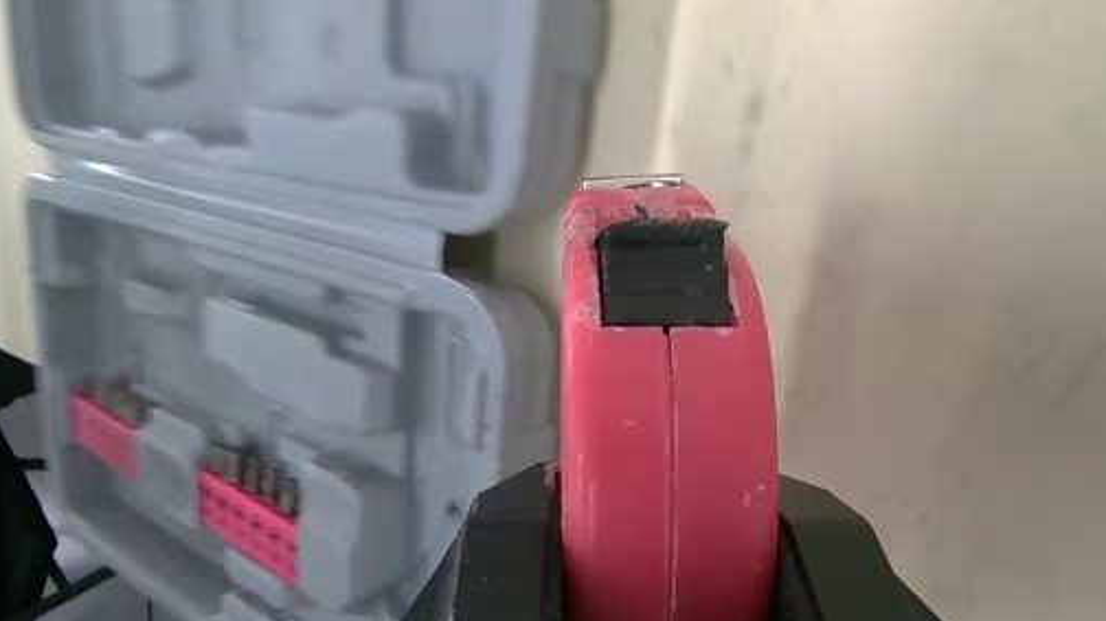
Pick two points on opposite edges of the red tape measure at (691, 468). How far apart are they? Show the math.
Actual size ~ 1.8 cm
Edges: (560, 468), (777, 468)
Apparent size = 777 - 560 = 217 px
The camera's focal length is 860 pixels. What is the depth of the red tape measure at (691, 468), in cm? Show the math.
Depth = focal length * actual size / apparent size = 860 * 1.8 / 217 = 7.1 cm
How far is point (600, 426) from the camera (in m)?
0.069
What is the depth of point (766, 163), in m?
0.143
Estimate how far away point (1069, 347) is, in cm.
12.0
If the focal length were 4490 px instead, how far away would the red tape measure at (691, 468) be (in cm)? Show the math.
Depth = focal length * actual size / apparent size = 4490 * 1.8 / 217 = 37.2 cm
